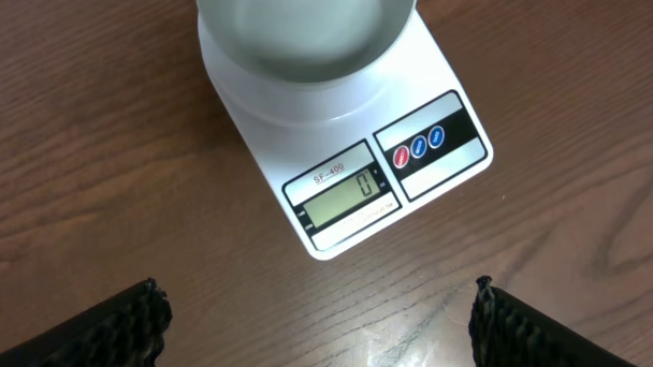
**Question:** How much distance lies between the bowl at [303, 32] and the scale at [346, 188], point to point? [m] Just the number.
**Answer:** 0.107

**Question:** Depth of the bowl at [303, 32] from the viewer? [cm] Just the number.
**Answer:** 22.6

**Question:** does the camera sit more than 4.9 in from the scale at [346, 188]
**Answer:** yes

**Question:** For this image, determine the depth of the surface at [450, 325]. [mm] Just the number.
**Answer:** 258

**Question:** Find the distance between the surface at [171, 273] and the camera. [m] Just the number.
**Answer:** 0.255

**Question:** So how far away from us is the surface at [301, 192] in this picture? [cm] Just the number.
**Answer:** 24.1

